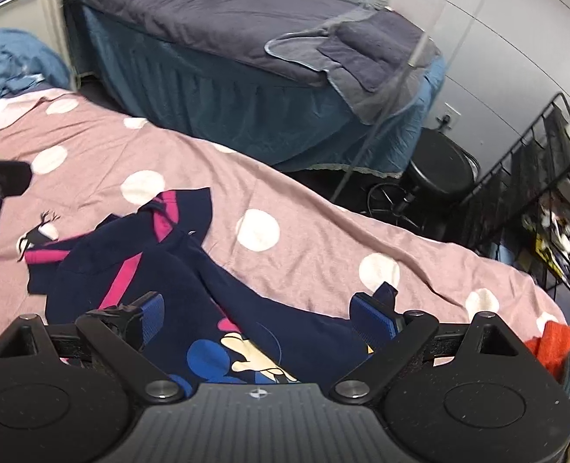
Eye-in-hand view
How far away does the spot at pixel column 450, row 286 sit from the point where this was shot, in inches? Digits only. 17.5
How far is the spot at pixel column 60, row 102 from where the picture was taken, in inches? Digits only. 21.1
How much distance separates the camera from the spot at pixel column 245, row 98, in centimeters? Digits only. 92.0
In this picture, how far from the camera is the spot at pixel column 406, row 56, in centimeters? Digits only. 65.7
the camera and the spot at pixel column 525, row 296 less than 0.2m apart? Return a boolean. False
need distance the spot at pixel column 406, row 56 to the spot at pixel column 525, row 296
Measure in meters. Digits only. 0.584
